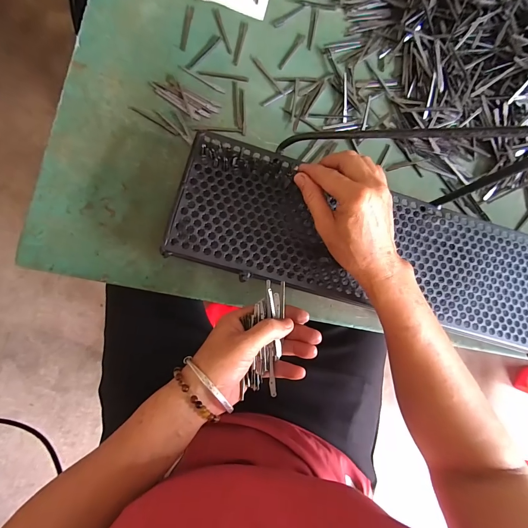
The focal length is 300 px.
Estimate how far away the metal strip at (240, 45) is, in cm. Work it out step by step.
Opposite edges: (245, 22), (234, 65)
Real size ~ 6.2 cm
Apparent size = sqrt((245 - 234)**2 + (65 - 22)**2) = 44 px
Distance from the camera = focal length * real size / apparent size = 300 * 6.2 / 44 = 42.3 cm
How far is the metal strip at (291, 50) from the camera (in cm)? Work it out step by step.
Opposite edges: (303, 34), (280, 70)
Real size ~ 6.0 cm
Apparent size = sqrt((303 - 280)**2 + (70 - 34)**2) = 43 px
Distance from the camera = focal length * real size / apparent size = 300 * 6.0 / 43 = 41.9 cm
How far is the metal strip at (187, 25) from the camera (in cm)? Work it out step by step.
Opposite edges: (190, 5), (181, 50)
Real size ~ 6.4 cm
Apparent size = sqrt((190 - 181)**2 + (50 - 5)**2) = 46 px
Distance from the camera = focal length * real size / apparent size = 300 * 6.4 / 46 = 41.7 cm
